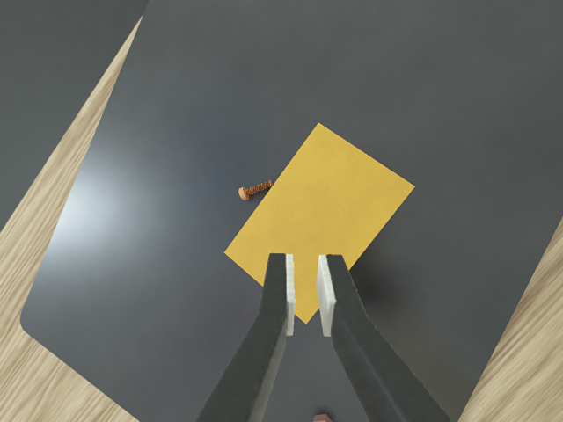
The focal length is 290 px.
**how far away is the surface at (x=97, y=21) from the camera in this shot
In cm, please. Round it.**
Depth: 135 cm.

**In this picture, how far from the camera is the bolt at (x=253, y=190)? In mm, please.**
Depth: 208 mm.

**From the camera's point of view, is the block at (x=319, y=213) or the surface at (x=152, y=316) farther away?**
Farther: the surface at (x=152, y=316)

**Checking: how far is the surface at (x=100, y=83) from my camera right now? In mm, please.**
The camera is 259 mm from the surface at (x=100, y=83).

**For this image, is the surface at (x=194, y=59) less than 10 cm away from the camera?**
No

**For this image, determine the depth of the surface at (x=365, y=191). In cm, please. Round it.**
The depth is 15 cm.

